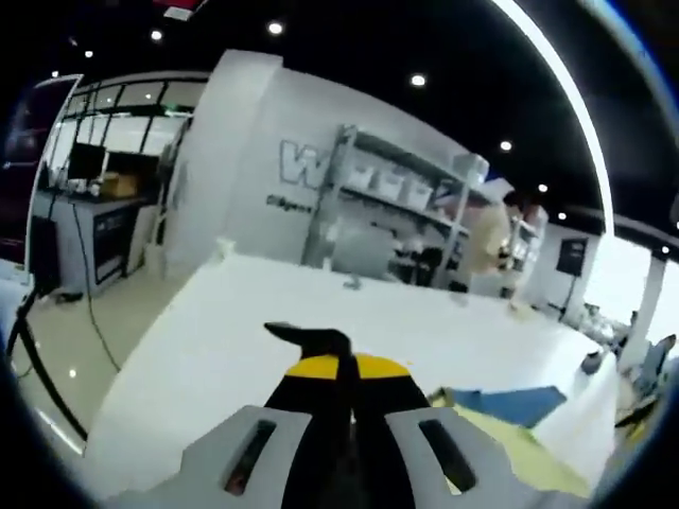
Q: What distance separates the point at column 186, row 262 from the camera in m?
A: By my estimate, the point at column 186, row 262 is 1.92m from the camera.
Q: What distance separates the point at column 156, row 327 from the camera in m?
A: By my estimate, the point at column 156, row 327 is 0.23m from the camera.
Q: What distance separates the point at column 286, row 73 from the camera in m?
A: By my estimate, the point at column 286, row 73 is 1.79m from the camera.
Q: What distance separates the point at column 196, row 245 from the camera in m?
A: By my estimate, the point at column 196, row 245 is 1.96m from the camera.
Q: What distance separates the point at column 321, row 282 from the camera in m?
A: By my estimate, the point at column 321, row 282 is 0.55m from the camera.
Q: What distance separates the point at column 274, row 341 from the camera in m?
A: By my estimate, the point at column 274, row 341 is 0.30m from the camera.
Q: How far is the point at column 186, row 262 to the point at column 174, row 177 in m?
A: The segment joining the point at column 186, row 262 and the point at column 174, row 177 has a length of 0.89m.
Q: How far away from the viewer does the point at column 174, row 177 sit in m?
A: From the viewpoint of this photo, the point at column 174, row 177 is 1.47m away.
